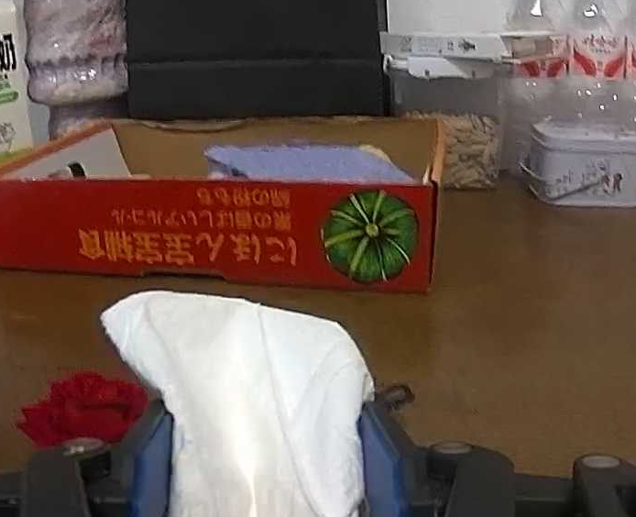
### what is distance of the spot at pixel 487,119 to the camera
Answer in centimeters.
61.7 cm.

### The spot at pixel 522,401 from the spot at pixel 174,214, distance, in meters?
0.244 m.

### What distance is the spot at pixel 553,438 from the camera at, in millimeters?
279 mm.

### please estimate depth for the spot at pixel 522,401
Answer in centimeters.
30.7 cm.

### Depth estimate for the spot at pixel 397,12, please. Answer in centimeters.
69.1 cm.

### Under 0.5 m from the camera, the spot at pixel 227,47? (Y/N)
N.

